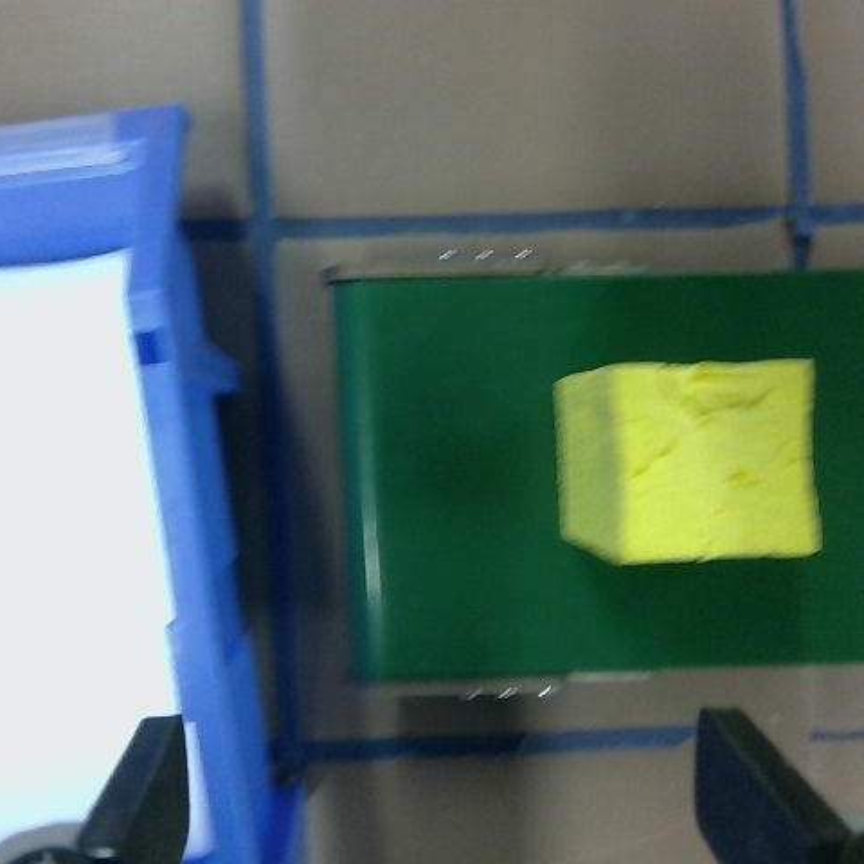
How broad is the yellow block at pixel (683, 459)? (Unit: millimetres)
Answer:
About 59mm.
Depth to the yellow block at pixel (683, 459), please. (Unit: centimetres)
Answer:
About 25cm from the camera.
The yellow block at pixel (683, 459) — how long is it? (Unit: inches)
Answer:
About 3in, I think.
